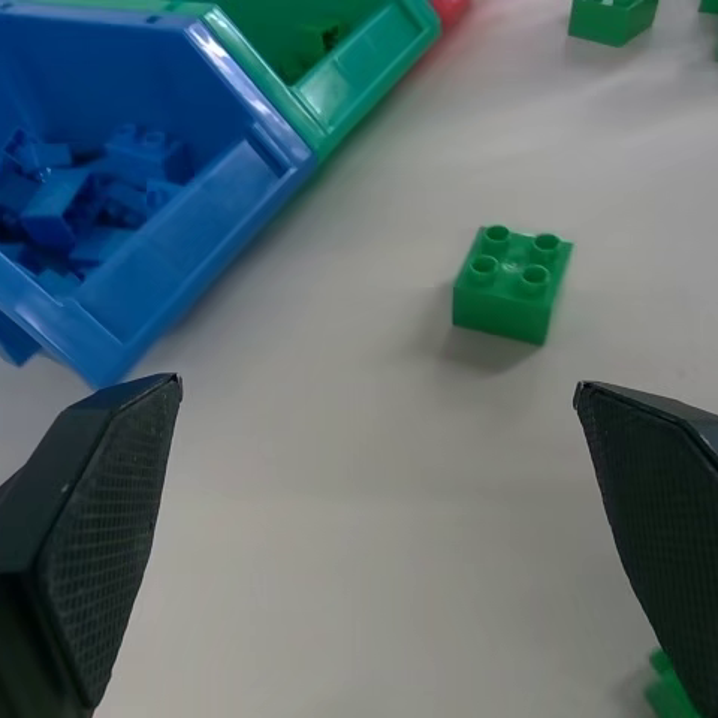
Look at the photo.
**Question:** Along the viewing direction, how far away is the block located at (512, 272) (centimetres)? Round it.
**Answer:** roughly 19 cm

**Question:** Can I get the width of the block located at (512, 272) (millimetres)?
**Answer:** roughly 31 mm

